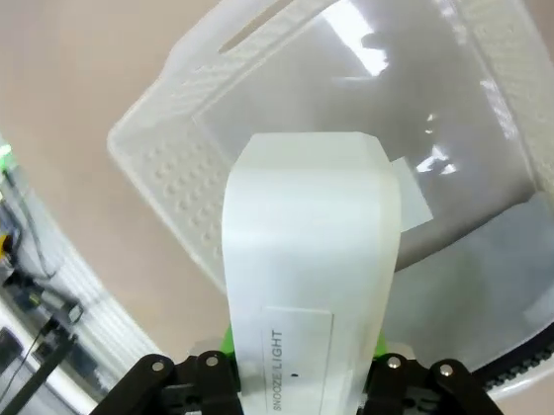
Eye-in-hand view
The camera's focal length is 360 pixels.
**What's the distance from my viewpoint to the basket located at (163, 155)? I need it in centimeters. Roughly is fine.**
22

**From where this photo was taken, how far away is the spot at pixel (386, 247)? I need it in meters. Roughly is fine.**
0.08

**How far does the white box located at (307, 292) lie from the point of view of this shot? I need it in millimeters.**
91

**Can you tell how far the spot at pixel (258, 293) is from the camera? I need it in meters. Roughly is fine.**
0.09

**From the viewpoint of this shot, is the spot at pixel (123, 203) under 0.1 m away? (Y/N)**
N

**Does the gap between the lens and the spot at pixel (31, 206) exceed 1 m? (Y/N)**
N

